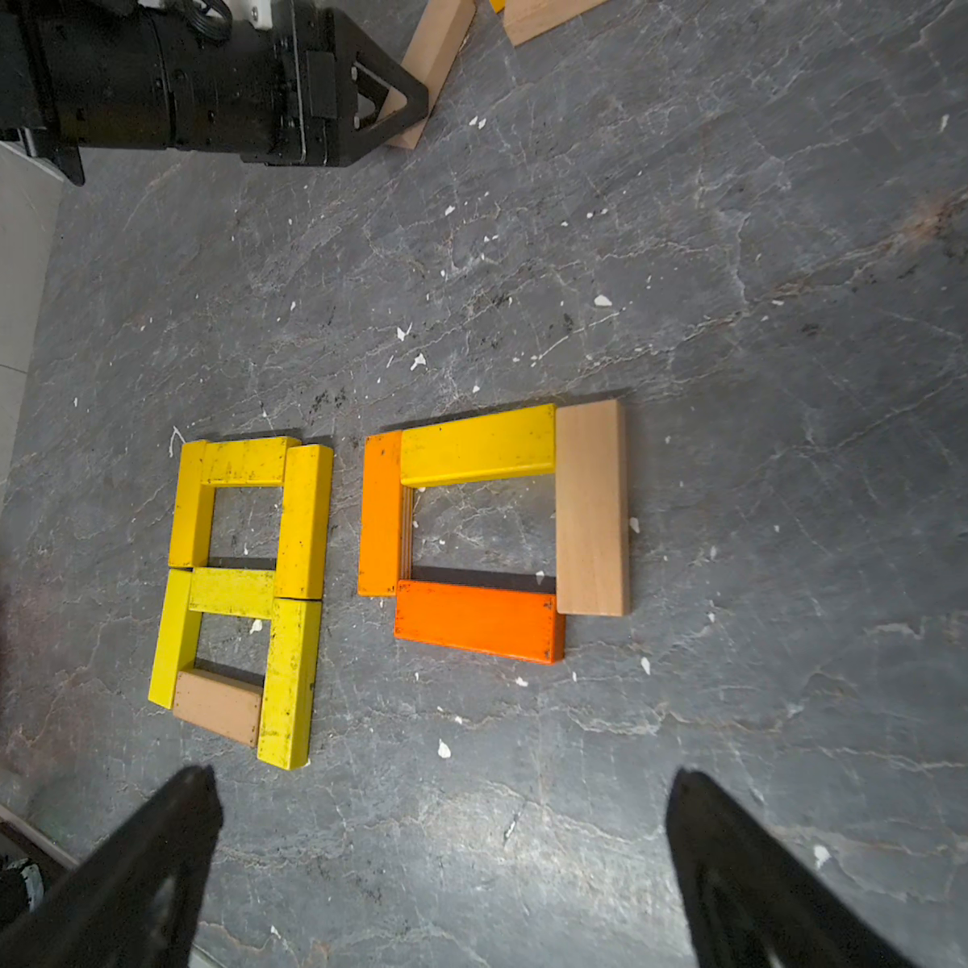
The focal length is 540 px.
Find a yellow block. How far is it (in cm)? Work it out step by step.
Location: (502, 445)
Endpoints: (475, 417), (482, 480)
Apparent span = √((482 − 475)² + (480 − 417)²) = 63 px
True span ≈ 3.2 cm
Distance from the camera = focal length × true span ÷ apparent span = 540 × 3.2 ÷ 63 = 27.4 cm
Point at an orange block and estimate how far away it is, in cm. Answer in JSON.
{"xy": [480, 619], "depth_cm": 26.4}
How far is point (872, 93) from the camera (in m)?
0.222
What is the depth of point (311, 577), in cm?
33.3
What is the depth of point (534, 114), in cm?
31.2
